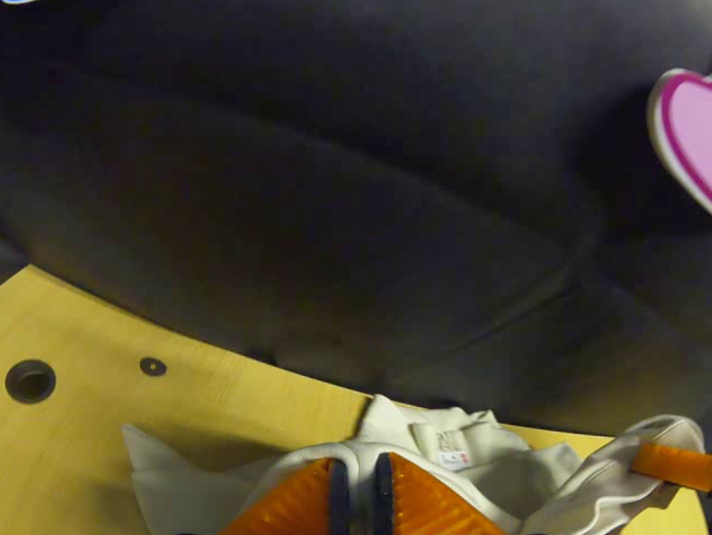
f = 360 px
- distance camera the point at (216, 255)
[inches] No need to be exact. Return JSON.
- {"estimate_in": 8}
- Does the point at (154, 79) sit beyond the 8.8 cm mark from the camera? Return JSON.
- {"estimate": true}
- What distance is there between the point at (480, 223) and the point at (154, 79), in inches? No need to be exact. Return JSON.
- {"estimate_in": 7}
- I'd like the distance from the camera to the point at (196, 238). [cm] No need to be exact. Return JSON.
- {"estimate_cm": 20}
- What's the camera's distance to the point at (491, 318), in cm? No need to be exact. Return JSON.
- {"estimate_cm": 21}
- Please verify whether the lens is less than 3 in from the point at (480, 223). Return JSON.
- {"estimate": false}
